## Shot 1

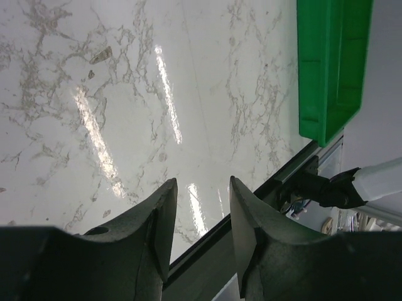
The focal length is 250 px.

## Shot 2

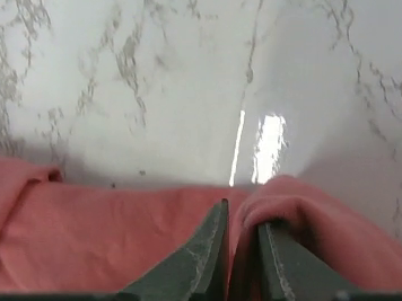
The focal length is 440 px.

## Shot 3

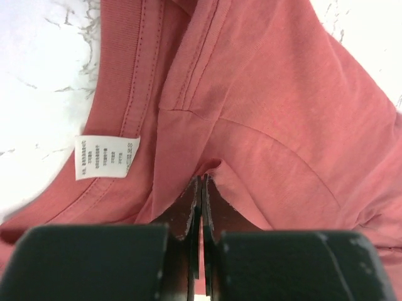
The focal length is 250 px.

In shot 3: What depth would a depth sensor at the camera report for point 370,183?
22.4 centimetres
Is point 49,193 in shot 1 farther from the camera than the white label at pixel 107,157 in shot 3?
yes
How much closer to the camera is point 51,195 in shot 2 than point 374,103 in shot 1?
45.2 centimetres
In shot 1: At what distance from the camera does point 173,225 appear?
13.1 centimetres
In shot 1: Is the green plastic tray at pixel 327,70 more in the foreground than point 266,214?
no
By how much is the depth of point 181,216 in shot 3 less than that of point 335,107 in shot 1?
58.7 centimetres
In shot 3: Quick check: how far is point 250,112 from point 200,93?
3.9 centimetres
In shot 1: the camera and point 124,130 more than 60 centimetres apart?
no
